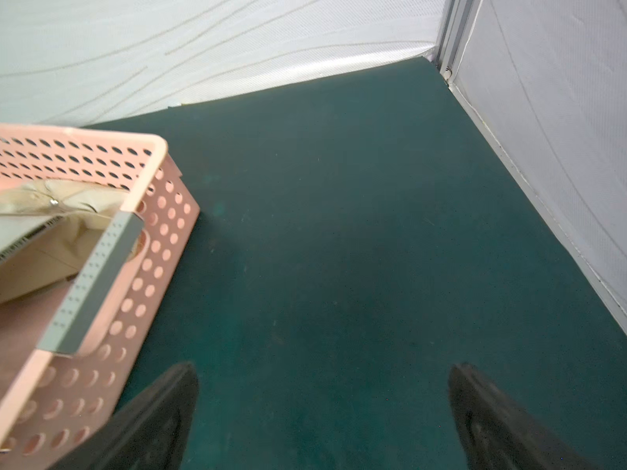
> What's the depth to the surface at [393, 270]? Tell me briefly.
Maybe 23.2cm.
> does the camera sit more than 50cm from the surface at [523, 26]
No.
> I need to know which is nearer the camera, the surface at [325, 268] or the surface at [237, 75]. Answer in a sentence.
The surface at [325, 268] is the nearer one.
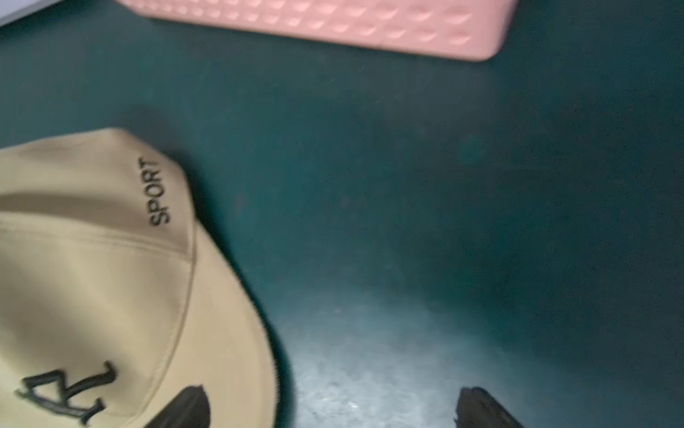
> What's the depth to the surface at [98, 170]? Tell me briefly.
Maybe 17.2cm.
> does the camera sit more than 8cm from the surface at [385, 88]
Yes.
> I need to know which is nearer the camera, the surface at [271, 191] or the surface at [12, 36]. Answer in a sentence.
The surface at [271, 191] is the nearer one.
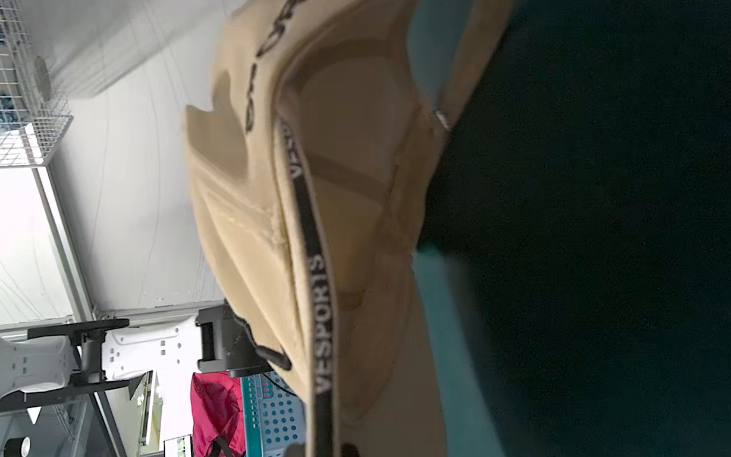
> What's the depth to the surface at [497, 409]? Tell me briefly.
Maybe 20.7cm.
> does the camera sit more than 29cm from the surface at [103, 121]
Yes.
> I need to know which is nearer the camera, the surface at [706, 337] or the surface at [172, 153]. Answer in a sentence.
The surface at [706, 337] is the nearer one.
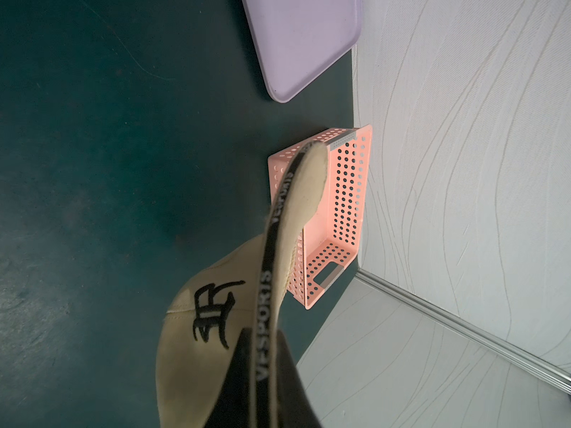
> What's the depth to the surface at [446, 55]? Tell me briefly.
Maybe 42.0cm.
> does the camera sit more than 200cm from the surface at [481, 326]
No.
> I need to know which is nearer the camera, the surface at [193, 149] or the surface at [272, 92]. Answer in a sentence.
The surface at [193, 149] is the nearer one.
